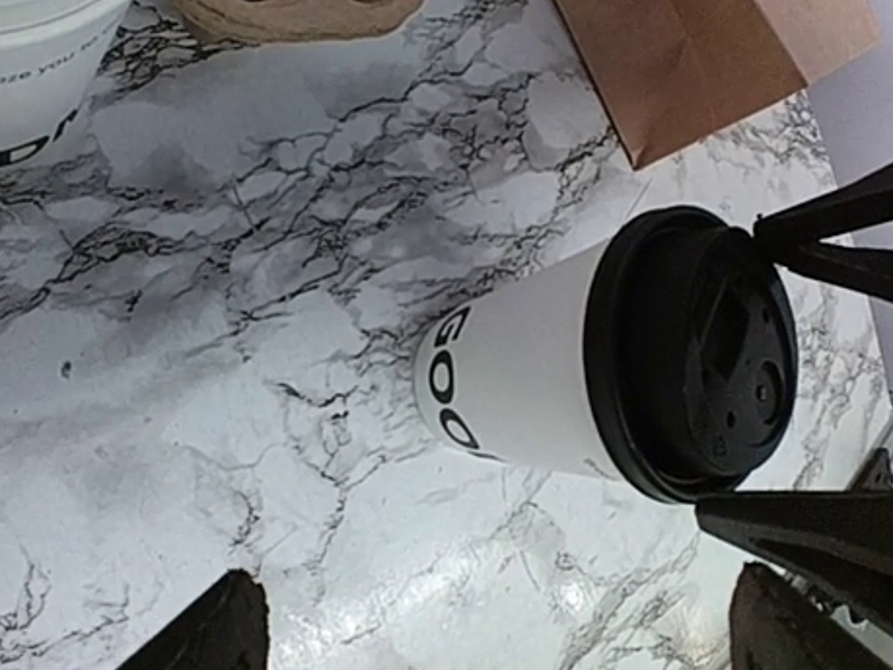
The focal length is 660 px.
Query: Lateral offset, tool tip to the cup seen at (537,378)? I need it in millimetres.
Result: 12 millimetres to the right
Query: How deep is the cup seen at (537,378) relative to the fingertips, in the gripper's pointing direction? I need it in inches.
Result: 3.6 inches
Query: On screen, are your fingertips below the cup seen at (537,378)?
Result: yes
